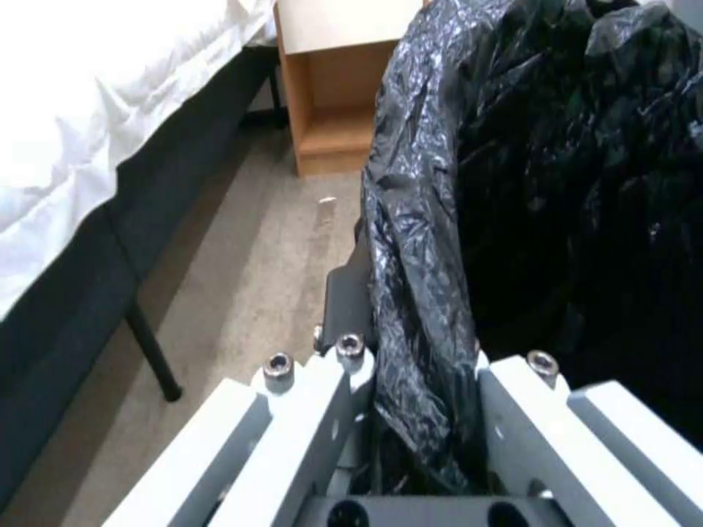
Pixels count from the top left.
Q1. is the spot at column 269, row 230 closer than 1500mm to the camera
Write 1 for yes and 0 for no.
A1. 1

Q2. The spot at column 638, row 102 closer than 410mm to the lens? Write 1 for yes and 0 for no.
A2. 1

Q3. If I'm looking through this camera, how far away is the spot at column 308, row 250?
A3. Depth: 907mm.

